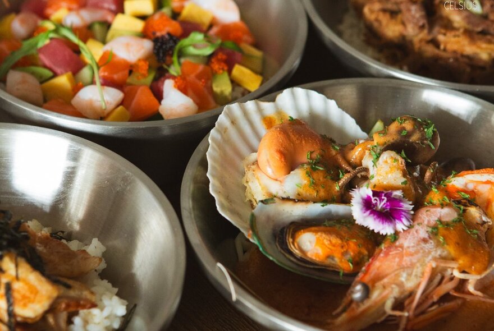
Operator: For a two-finger grasp, how wide is the microgreen sprig at (197, 48)? Tell me briefly.
Robot: Looks like 2.0 centimeters.
Operator: Looking at the mussel in shell at (326, 232), how wide is it? Tell me briefly.
Robot: Looks like 4.3 centimeters.
Operator: Kindly provide the distance between the mussel shell at (288, 215) and the scallop shell at (249, 136). Tell me briefly.
Robot: Around 8.2 centimeters.
Operator: What gripper opening do I need for the scallop shell at (249, 136)? Tell me briefly.
Robot: 9.6 centimeters or so.
